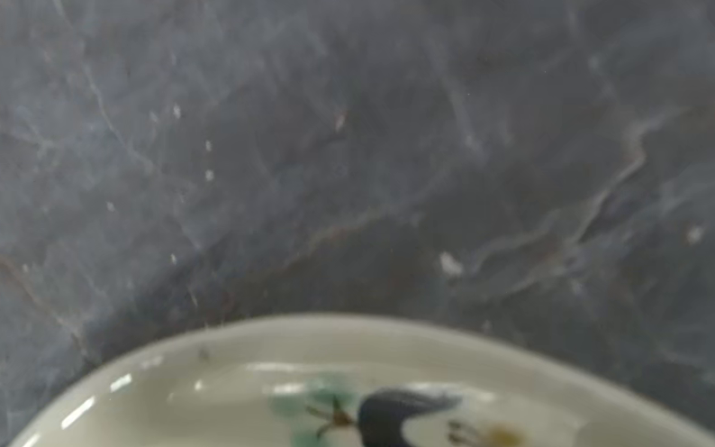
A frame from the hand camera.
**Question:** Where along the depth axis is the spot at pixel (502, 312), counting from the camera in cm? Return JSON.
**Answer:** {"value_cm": 11.1}

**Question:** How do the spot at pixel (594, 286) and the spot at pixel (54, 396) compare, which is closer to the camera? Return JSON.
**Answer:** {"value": "spot at pixel (594, 286)"}

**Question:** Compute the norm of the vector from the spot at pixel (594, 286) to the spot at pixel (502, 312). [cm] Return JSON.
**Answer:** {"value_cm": 1.6}

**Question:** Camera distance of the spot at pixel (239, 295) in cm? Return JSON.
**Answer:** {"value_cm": 12.2}

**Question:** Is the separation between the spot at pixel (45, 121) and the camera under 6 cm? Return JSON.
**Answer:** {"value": false}

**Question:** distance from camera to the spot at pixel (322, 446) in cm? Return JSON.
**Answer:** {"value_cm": 10.8}

